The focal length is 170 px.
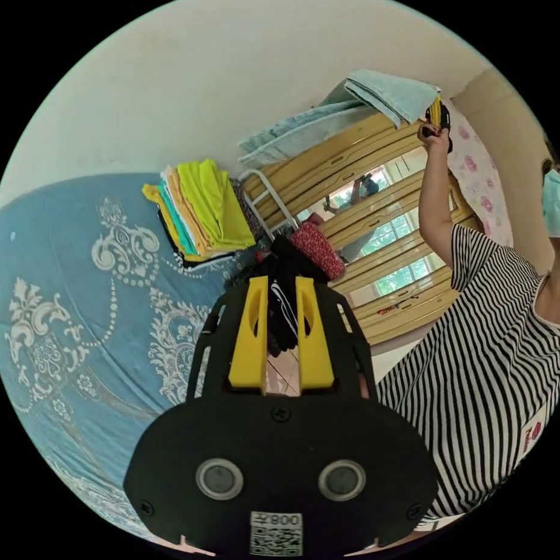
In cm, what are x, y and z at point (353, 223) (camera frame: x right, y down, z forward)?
(85.5, -66.3, 183.3)

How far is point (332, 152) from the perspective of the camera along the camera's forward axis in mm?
1511

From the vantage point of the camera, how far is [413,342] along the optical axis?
2.045 m

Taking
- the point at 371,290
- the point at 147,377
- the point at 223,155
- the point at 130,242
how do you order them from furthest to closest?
the point at 371,290, the point at 223,155, the point at 130,242, the point at 147,377

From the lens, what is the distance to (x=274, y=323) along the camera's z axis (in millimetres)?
1106

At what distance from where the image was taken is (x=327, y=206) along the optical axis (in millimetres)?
1842

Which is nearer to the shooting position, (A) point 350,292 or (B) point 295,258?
(B) point 295,258

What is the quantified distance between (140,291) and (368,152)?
229.1 cm

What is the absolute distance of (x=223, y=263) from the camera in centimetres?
118.6

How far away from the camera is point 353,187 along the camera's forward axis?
1.694 metres

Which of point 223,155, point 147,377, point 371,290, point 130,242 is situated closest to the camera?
point 147,377

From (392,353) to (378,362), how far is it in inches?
11.13

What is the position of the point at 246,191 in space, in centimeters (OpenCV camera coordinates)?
(-39.2, -103.3, 181.2)

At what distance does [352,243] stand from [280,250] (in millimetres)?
1102

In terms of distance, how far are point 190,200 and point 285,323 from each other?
36.25 inches

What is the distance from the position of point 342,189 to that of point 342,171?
0.208 m

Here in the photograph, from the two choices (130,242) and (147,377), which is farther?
(130,242)

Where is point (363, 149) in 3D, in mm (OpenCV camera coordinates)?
(901, -1427, 1405)

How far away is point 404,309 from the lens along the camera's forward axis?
6.859 feet

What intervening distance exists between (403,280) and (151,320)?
2694 mm

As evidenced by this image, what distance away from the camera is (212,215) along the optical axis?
0.791 m

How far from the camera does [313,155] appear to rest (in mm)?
1581
